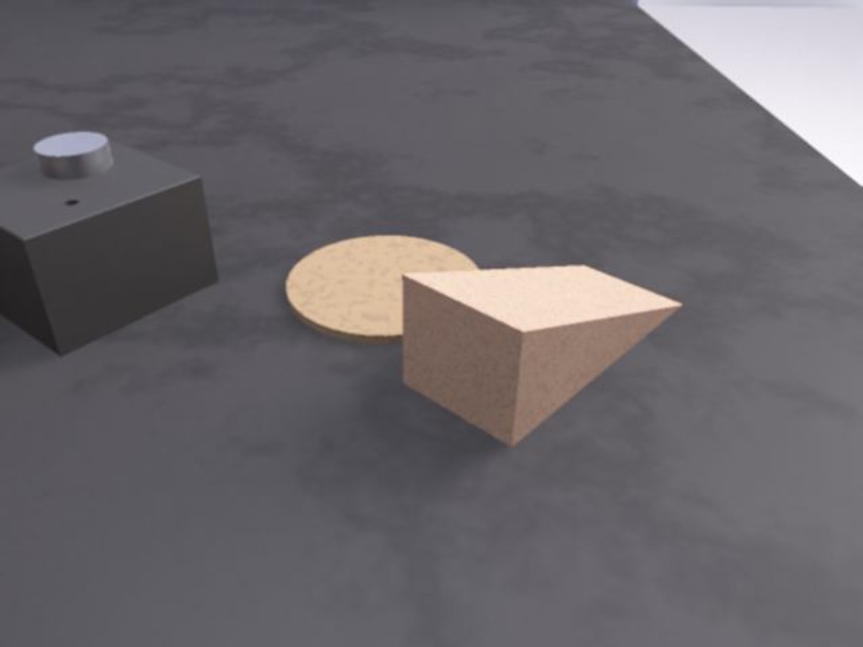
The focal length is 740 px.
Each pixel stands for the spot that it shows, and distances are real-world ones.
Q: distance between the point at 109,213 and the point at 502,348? roughly 159 mm
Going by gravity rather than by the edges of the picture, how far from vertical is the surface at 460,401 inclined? roughly 0°
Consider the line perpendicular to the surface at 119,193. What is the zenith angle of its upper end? roughly 0°
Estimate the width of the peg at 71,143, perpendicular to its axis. roughly 28 mm
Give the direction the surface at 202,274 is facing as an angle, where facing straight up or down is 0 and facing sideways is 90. roughly 90°
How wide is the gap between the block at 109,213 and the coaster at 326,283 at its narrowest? roughly 32 mm
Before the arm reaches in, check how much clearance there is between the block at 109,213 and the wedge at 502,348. roughly 112 mm
